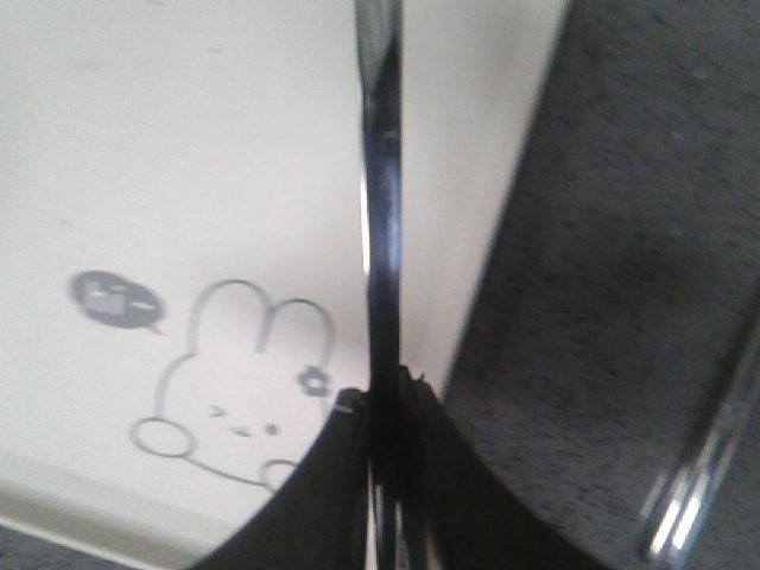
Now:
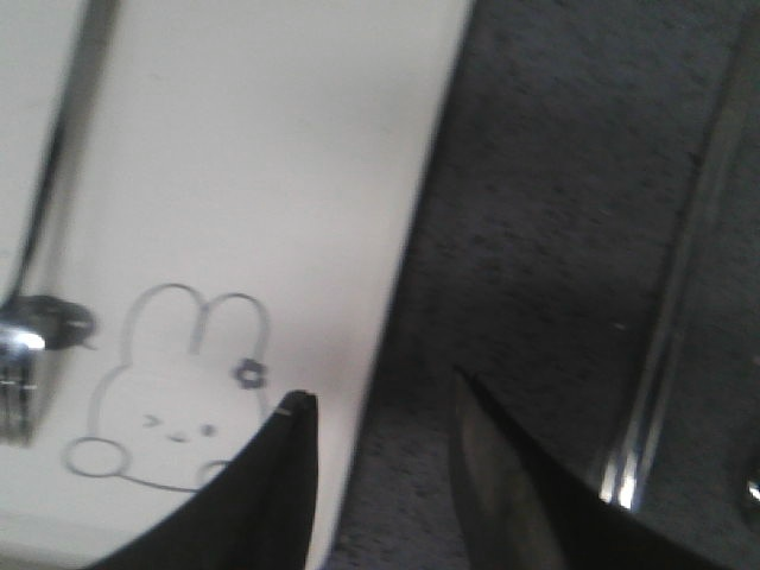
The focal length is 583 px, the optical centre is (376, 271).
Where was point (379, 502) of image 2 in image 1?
hidden
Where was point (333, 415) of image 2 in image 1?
hidden
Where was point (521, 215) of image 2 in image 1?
[605, 262]
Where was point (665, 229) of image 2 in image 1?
[749, 299]
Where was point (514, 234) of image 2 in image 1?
[593, 281]
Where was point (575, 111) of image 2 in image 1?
[684, 161]
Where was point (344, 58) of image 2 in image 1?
[450, 69]
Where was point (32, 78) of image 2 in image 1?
[118, 44]
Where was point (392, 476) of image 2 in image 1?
hidden
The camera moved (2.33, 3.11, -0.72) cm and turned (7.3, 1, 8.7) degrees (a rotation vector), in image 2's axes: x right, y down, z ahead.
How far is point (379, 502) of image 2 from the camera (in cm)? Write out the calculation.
In image 1: hidden, so can't triangulate
Depth by eye ~ 20.7 cm
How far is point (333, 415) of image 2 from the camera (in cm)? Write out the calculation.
In image 1: hidden, so can't triangulate
Depth by eye ~ 20.4 cm
